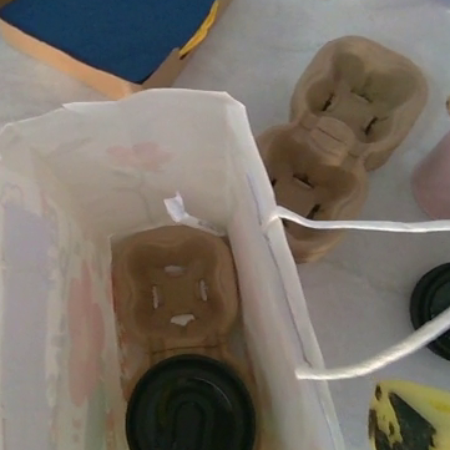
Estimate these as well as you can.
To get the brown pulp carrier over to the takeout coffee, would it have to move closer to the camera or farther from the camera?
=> closer
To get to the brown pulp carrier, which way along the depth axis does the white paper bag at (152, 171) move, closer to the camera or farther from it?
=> farther
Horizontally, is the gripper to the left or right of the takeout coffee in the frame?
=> left
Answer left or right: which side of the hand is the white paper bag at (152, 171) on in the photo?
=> left
